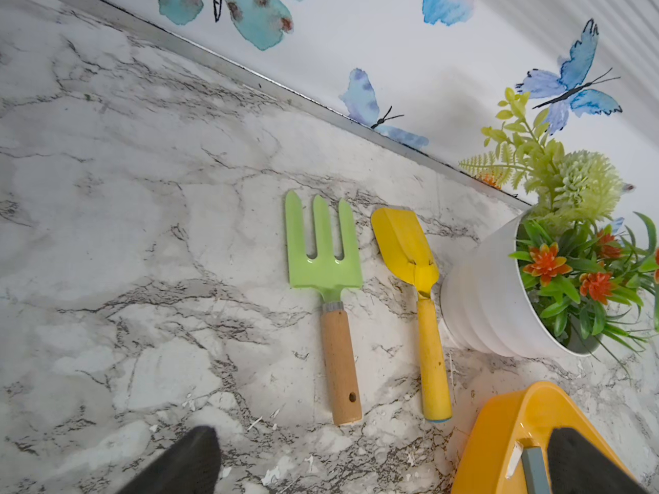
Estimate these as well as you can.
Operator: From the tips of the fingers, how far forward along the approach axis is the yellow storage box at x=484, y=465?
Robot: About 0.117 meters.
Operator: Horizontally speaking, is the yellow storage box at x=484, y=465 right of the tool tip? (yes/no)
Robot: yes
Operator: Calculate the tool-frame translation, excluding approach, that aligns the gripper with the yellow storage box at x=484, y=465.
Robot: Right 0.087 meters, down 0.195 meters.
